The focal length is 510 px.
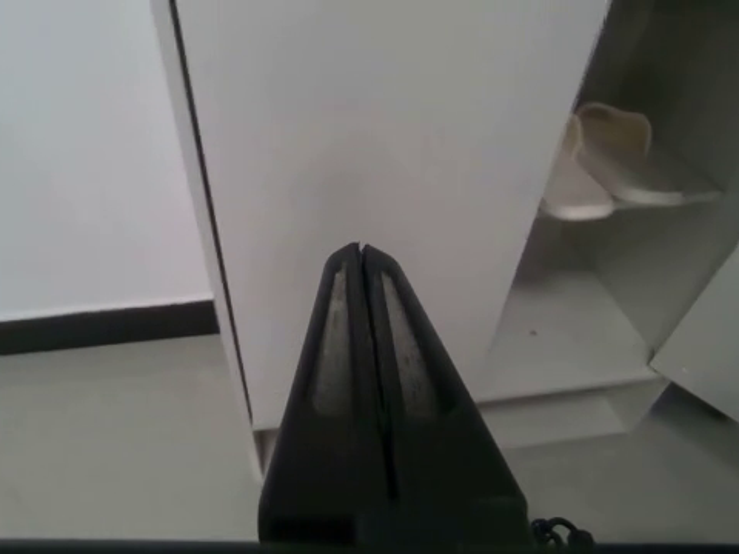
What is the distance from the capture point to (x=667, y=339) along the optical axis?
645 millimetres

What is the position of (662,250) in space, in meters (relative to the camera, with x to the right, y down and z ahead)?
(0.361, -0.033, 0.663)

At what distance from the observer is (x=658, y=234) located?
670 mm

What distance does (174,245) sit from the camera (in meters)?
0.724

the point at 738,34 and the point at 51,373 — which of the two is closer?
the point at 738,34

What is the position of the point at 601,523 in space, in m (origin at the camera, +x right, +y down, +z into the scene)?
(0.306, 0.329, 0.698)

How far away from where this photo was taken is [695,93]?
0.594 m

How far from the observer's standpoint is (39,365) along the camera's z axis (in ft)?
2.537

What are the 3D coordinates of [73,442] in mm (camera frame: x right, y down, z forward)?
(-433, 242, 692)

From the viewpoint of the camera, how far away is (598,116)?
60.2 cm

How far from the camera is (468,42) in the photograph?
1.017 ft

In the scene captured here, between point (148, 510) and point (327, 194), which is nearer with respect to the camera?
point (327, 194)

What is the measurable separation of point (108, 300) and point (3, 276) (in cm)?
14.9

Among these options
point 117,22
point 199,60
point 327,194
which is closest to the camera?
point 199,60

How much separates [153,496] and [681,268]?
727mm

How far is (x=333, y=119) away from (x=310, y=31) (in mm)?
55

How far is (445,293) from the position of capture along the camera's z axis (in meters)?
0.463

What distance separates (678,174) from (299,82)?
0.469 meters

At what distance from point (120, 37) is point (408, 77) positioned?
1.274ft

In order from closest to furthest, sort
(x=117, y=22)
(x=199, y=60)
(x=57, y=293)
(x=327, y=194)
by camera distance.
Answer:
(x=199, y=60) < (x=327, y=194) < (x=117, y=22) < (x=57, y=293)

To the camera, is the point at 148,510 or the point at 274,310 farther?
the point at 148,510

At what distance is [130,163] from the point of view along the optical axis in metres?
0.625

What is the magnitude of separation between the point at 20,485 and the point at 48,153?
0.453m
